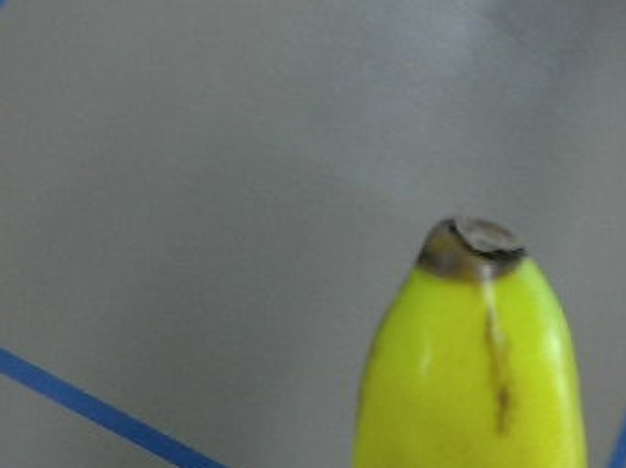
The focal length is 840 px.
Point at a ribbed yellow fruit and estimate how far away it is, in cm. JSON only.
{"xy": [471, 441], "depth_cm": 13.4}
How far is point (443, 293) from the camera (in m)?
0.14
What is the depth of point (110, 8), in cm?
45.0
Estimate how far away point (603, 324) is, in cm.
46.1
